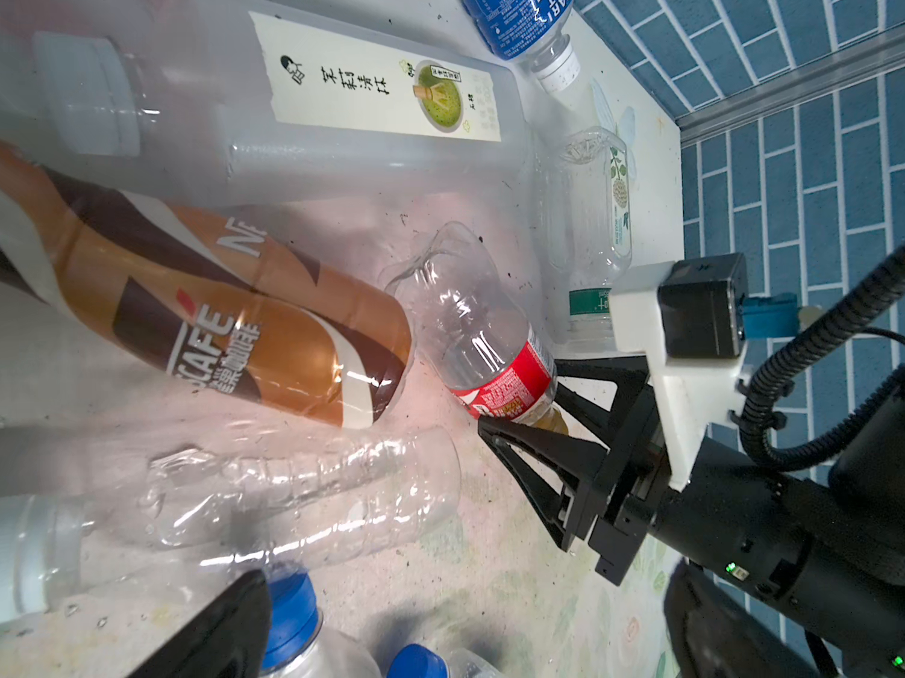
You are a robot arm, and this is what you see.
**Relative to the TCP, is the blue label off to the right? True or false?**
True

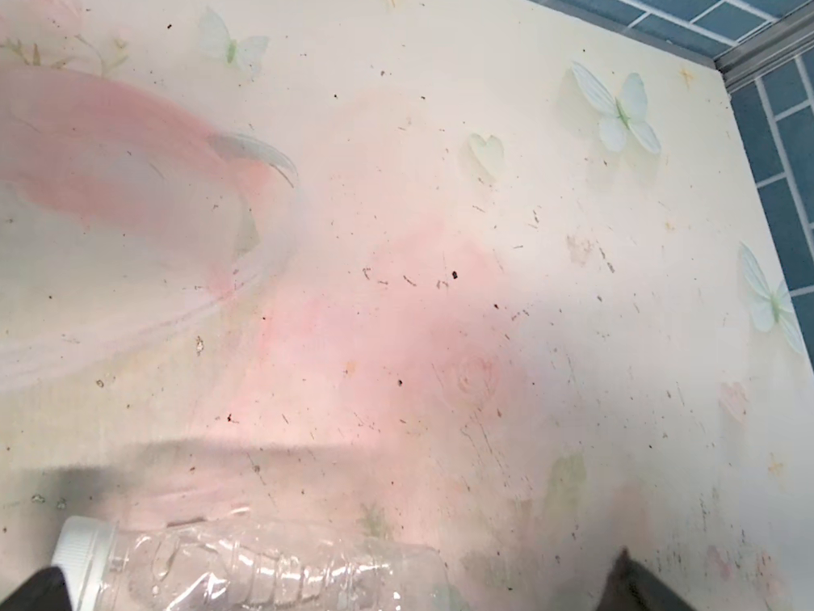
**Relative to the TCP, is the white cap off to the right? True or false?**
False

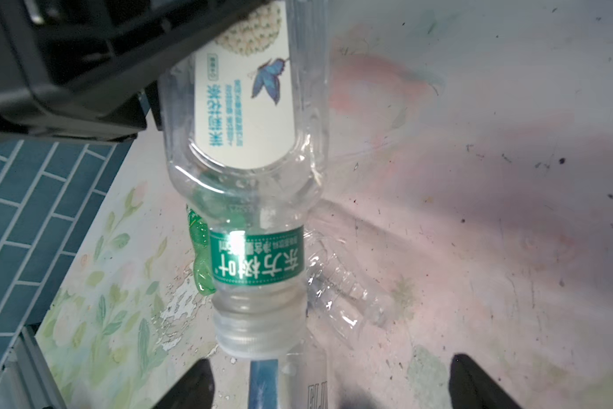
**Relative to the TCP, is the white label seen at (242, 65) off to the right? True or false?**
False

